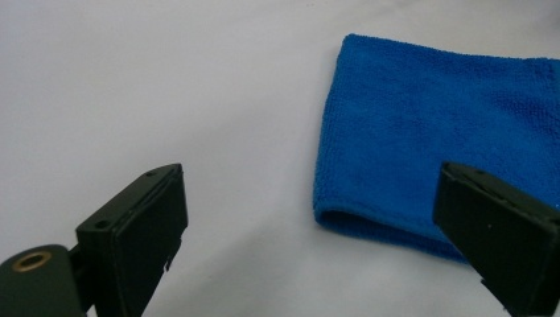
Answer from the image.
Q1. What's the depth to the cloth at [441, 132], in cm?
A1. approximately 17.6 cm

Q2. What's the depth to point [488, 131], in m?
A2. approximately 0.179 m

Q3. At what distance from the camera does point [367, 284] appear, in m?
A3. approximately 0.134 m

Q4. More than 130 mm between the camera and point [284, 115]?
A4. yes

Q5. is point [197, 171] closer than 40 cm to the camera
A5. yes

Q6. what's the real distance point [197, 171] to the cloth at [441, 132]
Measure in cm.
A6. approximately 14.9 cm

